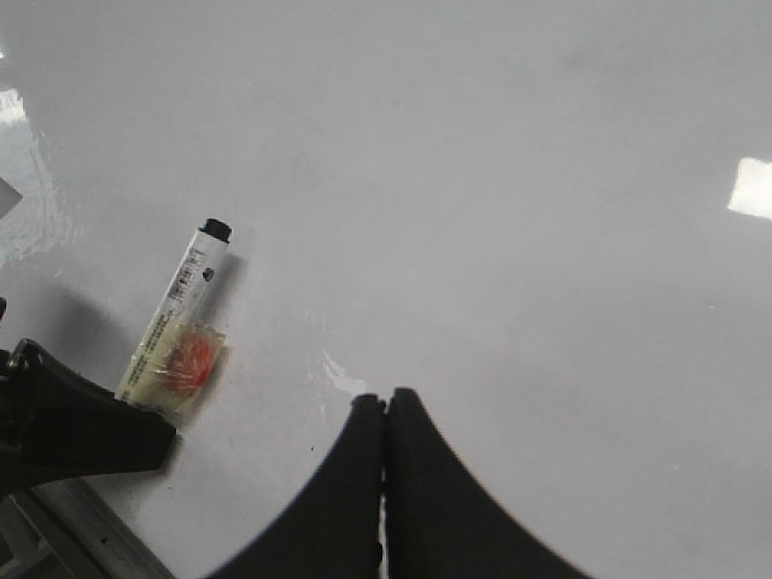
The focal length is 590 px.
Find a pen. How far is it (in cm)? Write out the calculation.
Position in the image: (193, 275)
Opposite edges: (131, 400), (220, 222)
Apparent span = √((220 − 131)² + (400 − 222)²) = 199 px
Actual span ≈ 9.6 cm
Distance from the camera = focal length × actual span / apparent span = 590 × 9.6 / 199 = 28.5 cm
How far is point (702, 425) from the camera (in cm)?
19.9
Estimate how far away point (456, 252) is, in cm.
25.8
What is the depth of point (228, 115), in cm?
35.0
